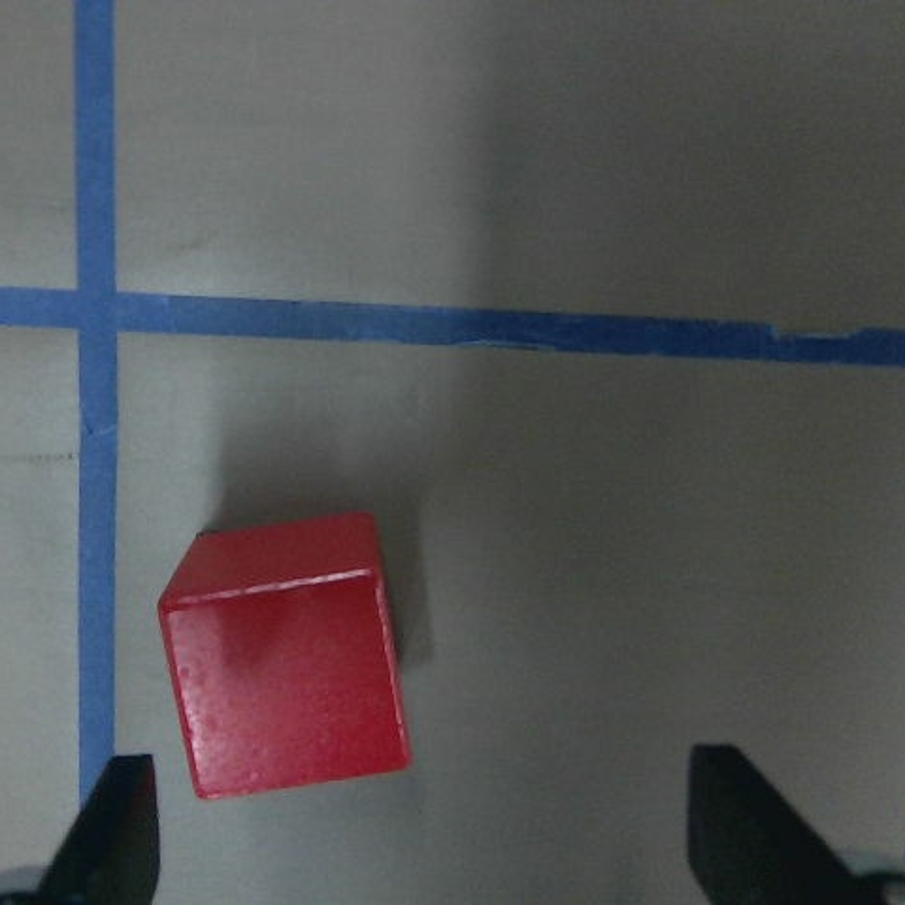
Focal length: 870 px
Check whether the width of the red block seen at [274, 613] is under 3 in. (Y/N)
Y
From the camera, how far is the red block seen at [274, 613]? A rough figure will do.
From where the picture was taken, the red block seen at [274, 613] is about 19 cm away.
